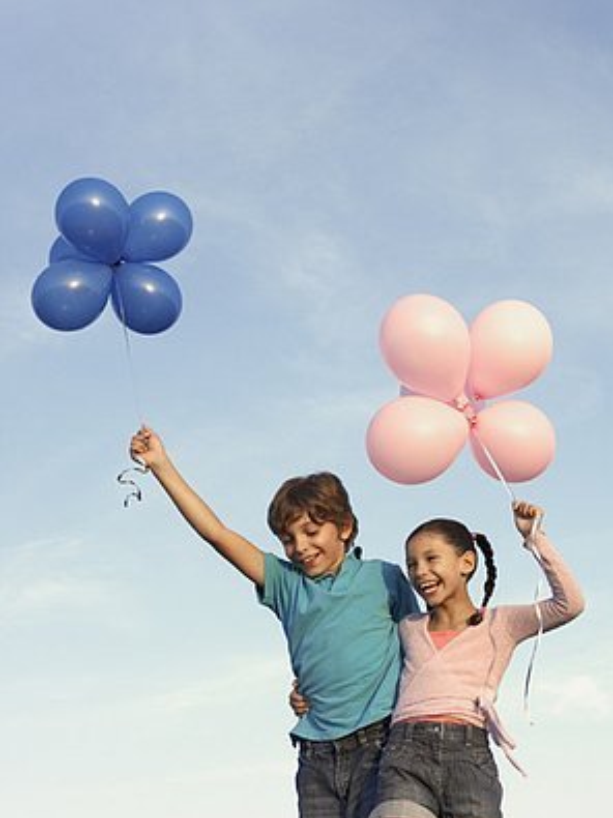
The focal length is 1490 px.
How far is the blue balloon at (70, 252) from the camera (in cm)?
634.0
